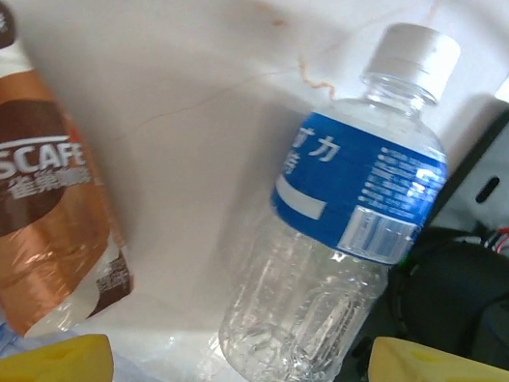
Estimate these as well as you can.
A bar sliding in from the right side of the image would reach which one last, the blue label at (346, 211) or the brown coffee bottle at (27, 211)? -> the brown coffee bottle
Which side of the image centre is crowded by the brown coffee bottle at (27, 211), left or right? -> left
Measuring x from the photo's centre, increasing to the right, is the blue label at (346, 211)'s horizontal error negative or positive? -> positive
